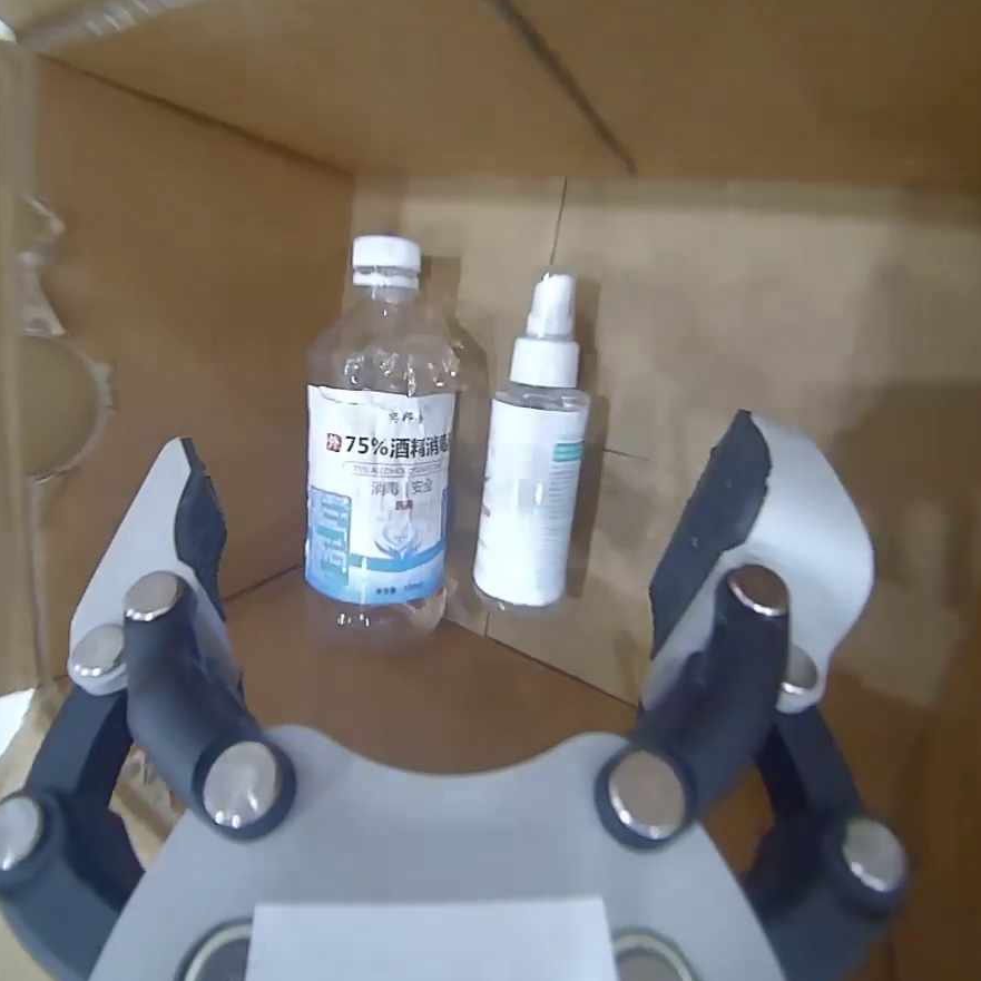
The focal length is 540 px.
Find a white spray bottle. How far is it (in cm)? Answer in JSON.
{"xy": [539, 412], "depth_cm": 20.7}
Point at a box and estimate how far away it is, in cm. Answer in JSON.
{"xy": [846, 138], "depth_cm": 13.3}
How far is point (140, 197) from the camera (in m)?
0.187
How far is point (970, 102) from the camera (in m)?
0.101
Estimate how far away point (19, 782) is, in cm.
17.8
